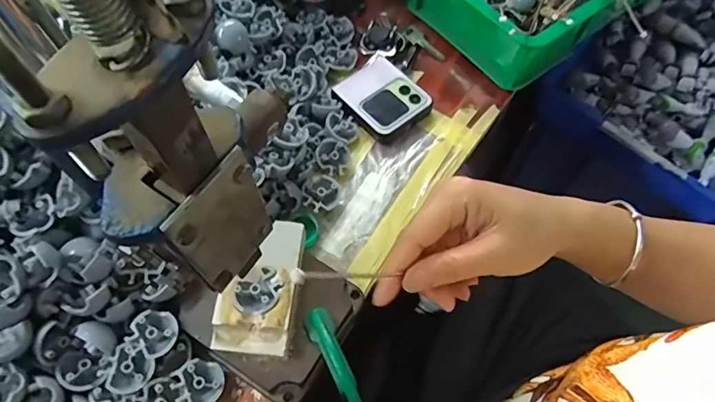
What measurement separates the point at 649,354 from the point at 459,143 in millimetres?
295

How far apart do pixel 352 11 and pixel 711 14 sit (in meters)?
0.923

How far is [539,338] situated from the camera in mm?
498

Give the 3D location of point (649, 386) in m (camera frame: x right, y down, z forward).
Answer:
(0.153, 0.097, 0.246)

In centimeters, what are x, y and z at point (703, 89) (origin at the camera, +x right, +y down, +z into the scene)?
(65.0, -20.9, 88.0)

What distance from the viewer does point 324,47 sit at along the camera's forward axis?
56.2cm

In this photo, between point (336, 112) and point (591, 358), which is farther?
point (336, 112)

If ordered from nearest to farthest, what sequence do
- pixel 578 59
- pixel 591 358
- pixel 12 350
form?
pixel 591 358 < pixel 12 350 < pixel 578 59

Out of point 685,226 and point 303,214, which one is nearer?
point 685,226

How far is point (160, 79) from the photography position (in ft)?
0.503

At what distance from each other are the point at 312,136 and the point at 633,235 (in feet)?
1.010

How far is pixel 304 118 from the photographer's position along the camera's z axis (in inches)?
19.65

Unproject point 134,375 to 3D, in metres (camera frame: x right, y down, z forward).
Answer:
(-0.175, 0.137, 0.368)

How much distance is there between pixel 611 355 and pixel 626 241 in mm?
76

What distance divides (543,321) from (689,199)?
496 mm

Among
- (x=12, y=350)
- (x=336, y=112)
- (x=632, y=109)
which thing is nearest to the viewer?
(x=12, y=350)

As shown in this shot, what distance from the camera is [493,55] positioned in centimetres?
52.9

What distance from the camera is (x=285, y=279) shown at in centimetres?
37.6

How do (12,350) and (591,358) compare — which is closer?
(591,358)

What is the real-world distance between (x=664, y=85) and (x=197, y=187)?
0.958 m

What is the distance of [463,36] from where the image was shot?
555 millimetres

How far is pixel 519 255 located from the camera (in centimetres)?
27.5

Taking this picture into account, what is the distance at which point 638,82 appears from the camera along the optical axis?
88.7cm
